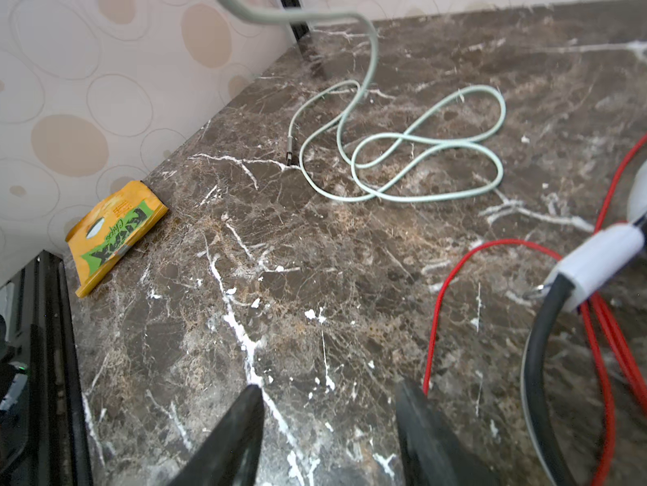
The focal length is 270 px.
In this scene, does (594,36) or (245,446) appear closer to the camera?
(245,446)

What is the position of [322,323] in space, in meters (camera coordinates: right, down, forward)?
(0.000, 0.064, 0.232)

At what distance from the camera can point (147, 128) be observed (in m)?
0.580

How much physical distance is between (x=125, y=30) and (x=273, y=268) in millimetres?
540

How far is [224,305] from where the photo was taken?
28.7 centimetres

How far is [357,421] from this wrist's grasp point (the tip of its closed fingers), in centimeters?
11.2

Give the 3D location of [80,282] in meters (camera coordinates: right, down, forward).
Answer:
(-0.372, 0.056, 0.428)

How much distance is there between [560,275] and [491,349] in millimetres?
67

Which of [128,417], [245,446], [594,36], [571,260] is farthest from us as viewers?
[594,36]

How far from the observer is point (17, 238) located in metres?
0.518

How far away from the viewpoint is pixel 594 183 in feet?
0.675

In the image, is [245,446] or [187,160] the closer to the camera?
[245,446]

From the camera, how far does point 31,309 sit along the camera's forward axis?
43.5 cm

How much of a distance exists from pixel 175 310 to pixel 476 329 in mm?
302

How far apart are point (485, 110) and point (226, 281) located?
33.5cm

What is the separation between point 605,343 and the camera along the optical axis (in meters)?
0.155

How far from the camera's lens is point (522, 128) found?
260 mm

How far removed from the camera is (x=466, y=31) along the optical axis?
0.389 m

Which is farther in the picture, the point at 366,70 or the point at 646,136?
the point at 366,70

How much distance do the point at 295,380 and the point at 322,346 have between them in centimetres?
3.1

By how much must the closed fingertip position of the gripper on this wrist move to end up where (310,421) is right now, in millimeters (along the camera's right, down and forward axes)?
(-11, 70, 101)

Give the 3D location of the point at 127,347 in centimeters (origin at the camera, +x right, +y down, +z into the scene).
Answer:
(-21.8, 10.9, 31.1)

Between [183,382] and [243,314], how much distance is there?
76 millimetres

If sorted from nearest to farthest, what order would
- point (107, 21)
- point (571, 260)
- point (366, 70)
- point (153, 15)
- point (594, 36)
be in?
point (571, 260) → point (594, 36) → point (366, 70) → point (107, 21) → point (153, 15)

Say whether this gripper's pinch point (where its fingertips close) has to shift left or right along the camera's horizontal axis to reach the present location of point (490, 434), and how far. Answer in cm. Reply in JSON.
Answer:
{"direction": "right", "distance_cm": 9.5}

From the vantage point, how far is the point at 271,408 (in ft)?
0.696

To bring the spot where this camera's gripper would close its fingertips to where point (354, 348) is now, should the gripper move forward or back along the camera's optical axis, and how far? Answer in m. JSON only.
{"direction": "forward", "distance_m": 0.116}
